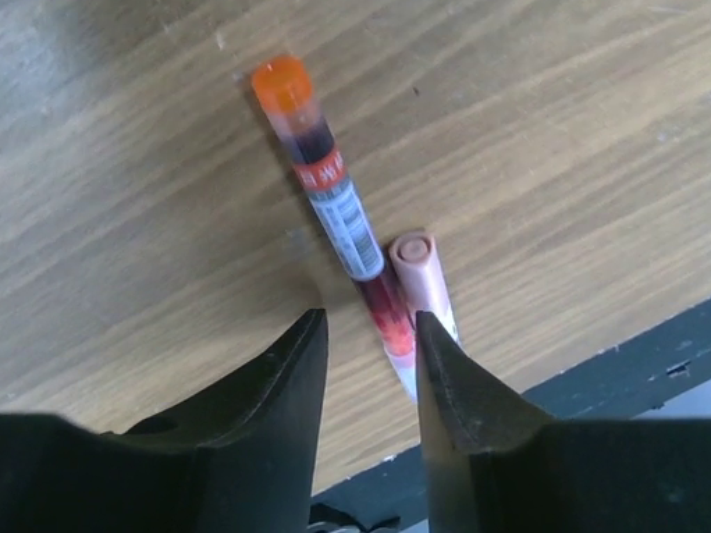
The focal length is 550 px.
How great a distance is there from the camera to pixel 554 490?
32 mm

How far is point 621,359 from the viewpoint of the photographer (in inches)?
10.43

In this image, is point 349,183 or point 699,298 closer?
point 349,183

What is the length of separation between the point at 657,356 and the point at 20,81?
0.968 ft

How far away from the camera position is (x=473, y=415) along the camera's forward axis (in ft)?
0.254

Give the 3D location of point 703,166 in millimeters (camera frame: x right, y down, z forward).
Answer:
(108, -31, 160)

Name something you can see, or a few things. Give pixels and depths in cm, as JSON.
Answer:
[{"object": "orange-capped pen", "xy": [334, 212], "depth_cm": 11.6}]

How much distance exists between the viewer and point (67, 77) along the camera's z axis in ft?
0.291

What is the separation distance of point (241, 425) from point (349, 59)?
66 mm

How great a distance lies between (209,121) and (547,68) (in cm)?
7.2

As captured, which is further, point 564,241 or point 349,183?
point 564,241

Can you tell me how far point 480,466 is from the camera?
0.044m

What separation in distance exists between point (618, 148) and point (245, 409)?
0.387 feet

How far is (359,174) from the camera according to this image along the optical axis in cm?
12.2

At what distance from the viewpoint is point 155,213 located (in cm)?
11.4

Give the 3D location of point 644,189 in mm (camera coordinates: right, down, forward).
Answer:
(89, -23, 160)

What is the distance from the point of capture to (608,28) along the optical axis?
0.364 ft
